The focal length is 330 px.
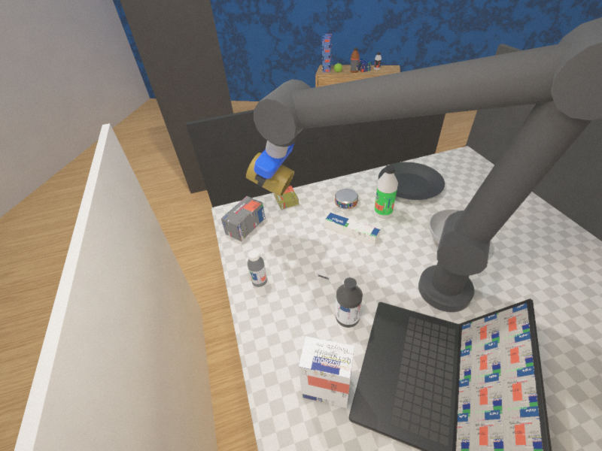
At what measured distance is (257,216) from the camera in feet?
3.679

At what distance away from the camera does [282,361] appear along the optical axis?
2.593 ft

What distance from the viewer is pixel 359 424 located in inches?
26.68

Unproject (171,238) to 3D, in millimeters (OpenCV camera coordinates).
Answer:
(-791, 81, 2000)

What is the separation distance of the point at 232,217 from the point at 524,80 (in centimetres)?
82.9

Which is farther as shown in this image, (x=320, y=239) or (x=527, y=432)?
(x=320, y=239)

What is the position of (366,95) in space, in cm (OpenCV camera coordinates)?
(12.2, -24.1, 60.7)

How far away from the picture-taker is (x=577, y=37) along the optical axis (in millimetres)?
465

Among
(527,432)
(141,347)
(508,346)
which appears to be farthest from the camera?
(141,347)

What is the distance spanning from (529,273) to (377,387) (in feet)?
1.885

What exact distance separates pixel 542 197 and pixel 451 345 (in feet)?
2.409

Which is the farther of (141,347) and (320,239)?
(320,239)

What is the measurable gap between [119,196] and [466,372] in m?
0.938

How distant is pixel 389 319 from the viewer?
33.21 inches

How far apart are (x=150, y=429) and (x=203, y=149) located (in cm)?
95.3

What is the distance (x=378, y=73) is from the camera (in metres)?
2.552

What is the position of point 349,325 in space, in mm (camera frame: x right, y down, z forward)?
(125, 258, 839)

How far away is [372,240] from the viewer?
1.037 metres

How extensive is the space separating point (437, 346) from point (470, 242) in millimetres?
270

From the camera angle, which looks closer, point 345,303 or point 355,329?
point 345,303

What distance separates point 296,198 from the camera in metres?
1.196

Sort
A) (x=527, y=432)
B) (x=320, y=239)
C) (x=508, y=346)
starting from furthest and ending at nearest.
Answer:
1. (x=320, y=239)
2. (x=508, y=346)
3. (x=527, y=432)

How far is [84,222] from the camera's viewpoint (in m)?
0.630
